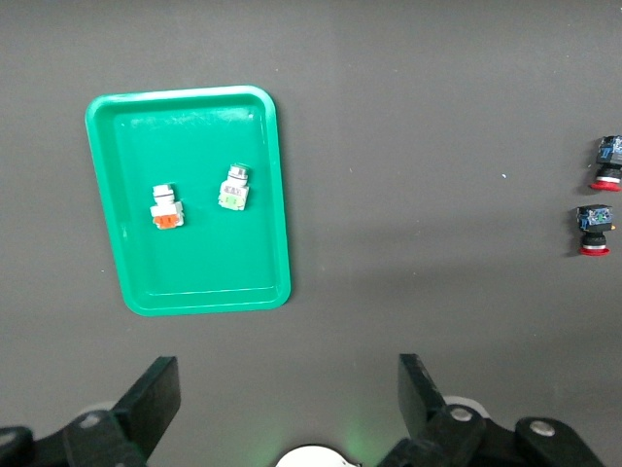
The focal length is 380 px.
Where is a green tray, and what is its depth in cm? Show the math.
Pixel: (224, 262)
Edges: (178, 91), (197, 313)
Apparent size = sqrt((197 - 178)**2 + (313 - 91)**2) = 223 px
Physical size ~ 32.9 cm
Distance from the camera = focal length * physical size / apparent size = 380 * 32.9 / 223 = 56.1 cm
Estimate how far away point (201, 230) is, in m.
0.584
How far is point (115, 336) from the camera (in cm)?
63.2
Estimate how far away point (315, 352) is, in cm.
64.5
